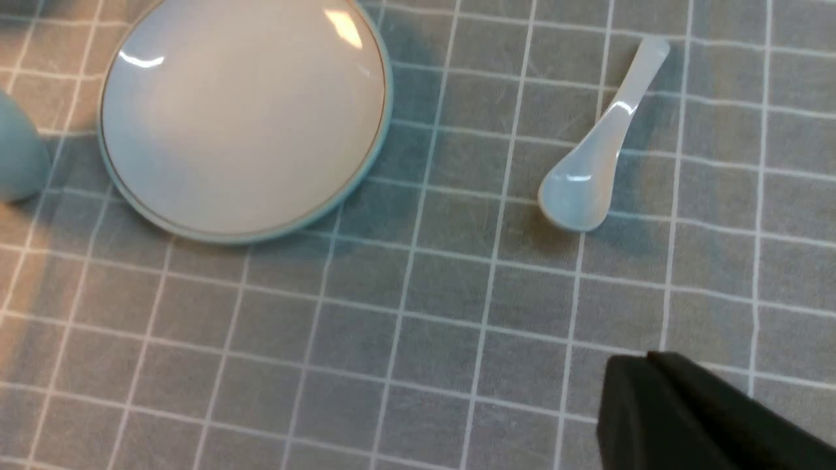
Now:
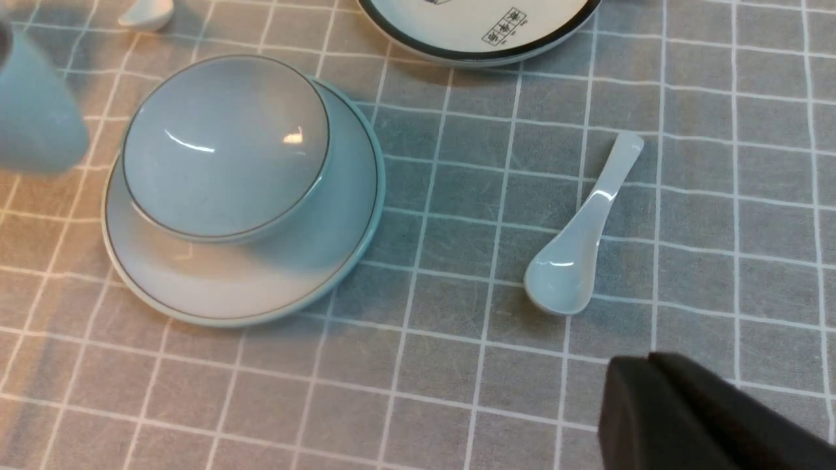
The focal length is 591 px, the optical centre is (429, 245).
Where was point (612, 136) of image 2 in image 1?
[636, 40]
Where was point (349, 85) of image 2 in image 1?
out of view
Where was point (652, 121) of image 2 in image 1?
[679, 23]
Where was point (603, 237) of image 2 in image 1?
[622, 151]
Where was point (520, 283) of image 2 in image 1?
[533, 200]
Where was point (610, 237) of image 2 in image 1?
[630, 151]
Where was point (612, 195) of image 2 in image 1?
[633, 107]
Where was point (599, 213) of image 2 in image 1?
[618, 127]
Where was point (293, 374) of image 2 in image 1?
[300, 292]
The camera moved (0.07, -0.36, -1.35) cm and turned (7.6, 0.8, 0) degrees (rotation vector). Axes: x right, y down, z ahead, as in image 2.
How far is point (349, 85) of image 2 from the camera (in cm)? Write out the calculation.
Match in image 1: out of view, so can't triangulate
Estimated depth ≈ 42.6 cm
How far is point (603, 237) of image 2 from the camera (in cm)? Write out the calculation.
Match in image 1: (622, 151)
Lens distortion: small
Corrected for the turn = (622, 151) rotated by (-7.6, -0.8, 0) degrees = (611, 230)
Shift in x = 611 - 603 = 8 px, too small to triangulate
Estimated depth ≈ 37.6 cm
